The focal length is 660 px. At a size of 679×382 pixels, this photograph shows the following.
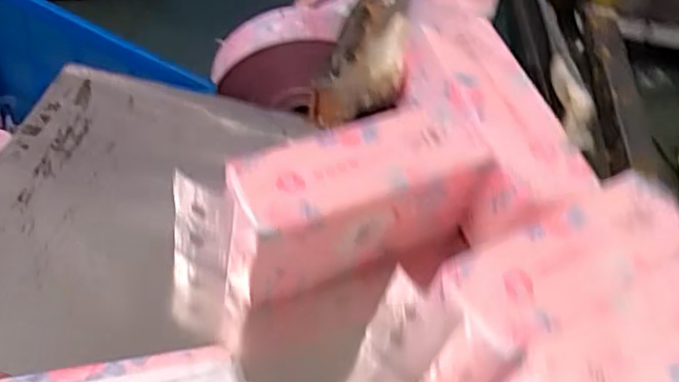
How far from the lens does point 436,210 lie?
2.316ft

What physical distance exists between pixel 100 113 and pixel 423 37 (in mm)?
405

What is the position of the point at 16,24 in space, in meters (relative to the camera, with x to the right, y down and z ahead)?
(-0.755, -0.390, 1.447)

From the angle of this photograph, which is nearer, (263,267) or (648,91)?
(263,267)

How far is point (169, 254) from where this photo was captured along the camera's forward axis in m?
0.675

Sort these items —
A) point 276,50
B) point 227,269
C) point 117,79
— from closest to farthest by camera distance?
point 227,269
point 117,79
point 276,50

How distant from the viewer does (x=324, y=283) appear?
2.246 feet

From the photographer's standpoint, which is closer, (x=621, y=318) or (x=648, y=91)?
(x=621, y=318)

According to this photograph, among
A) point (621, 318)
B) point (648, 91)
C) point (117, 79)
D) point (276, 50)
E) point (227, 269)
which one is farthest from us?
point (648, 91)

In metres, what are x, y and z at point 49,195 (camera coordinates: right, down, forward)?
(-0.322, 0.006, 0.700)

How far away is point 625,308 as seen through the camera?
56.8 cm

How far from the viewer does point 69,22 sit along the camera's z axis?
4.623 ft

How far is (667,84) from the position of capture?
245.1 cm

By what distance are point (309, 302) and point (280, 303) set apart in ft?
0.114

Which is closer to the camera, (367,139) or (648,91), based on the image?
(367,139)

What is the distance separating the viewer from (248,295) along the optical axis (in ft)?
2.182

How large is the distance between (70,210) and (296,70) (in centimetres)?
95.3

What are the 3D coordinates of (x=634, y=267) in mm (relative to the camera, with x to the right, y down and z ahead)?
(250, 64, 608)

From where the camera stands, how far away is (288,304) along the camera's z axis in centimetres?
67.2

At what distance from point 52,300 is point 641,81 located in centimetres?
234.2

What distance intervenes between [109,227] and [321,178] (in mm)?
244

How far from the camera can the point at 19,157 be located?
73.7 centimetres

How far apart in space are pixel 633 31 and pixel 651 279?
2.105 metres
